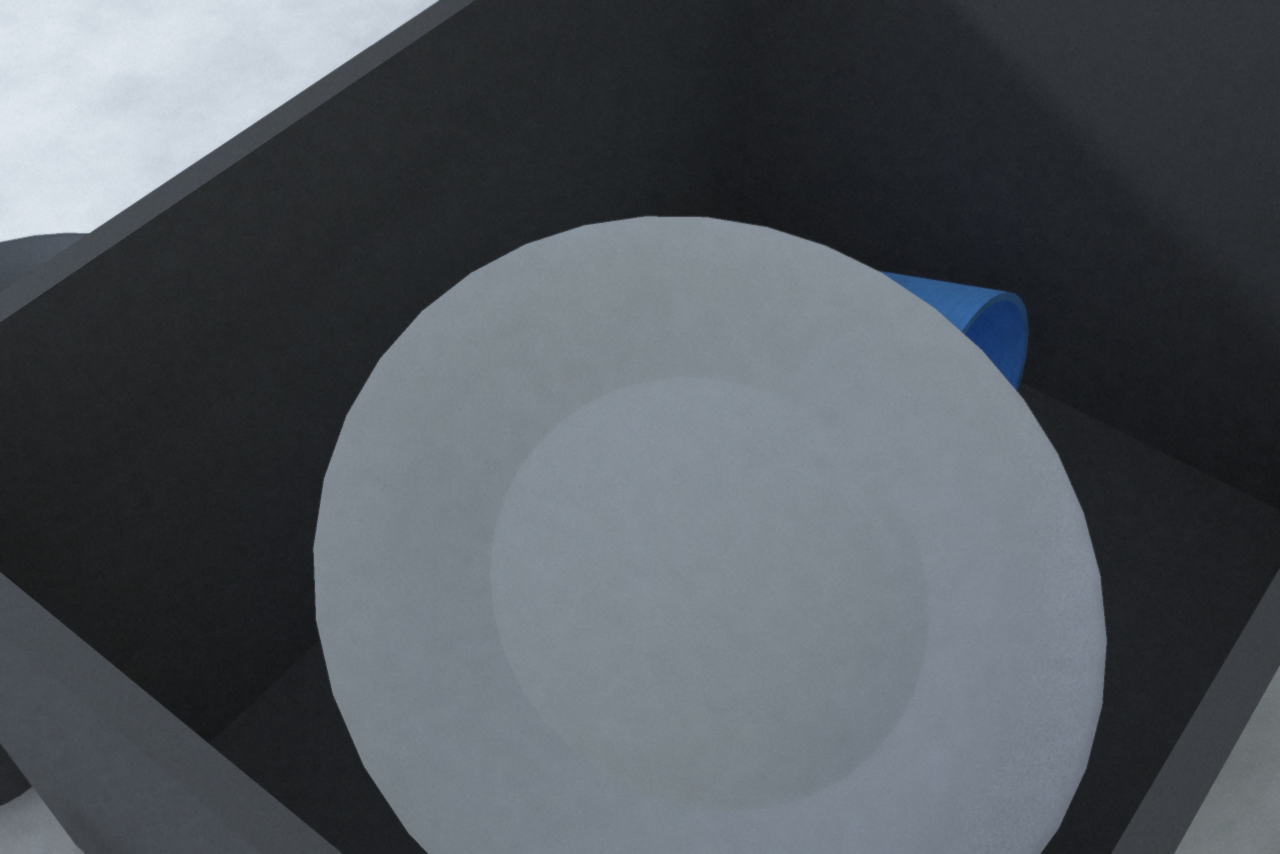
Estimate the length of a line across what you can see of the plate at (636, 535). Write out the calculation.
Physical size ≈ 24.6 cm
Edges: (315, 535), (1089, 535)
Apparent size = 1089 - 315 = 774 px
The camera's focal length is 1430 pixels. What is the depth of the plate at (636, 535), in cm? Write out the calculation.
Depth = focal length * physical size / apparent size = 1430 * 24.6 / 774 = 45.4 cm
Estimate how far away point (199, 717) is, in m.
0.509
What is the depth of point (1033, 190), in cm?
56.0
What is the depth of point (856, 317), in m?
0.489
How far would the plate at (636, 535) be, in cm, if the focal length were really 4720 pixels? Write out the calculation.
Depth = focal length * physical size / apparent size = 4720 * 24.6 / 774 = 150.0 cm
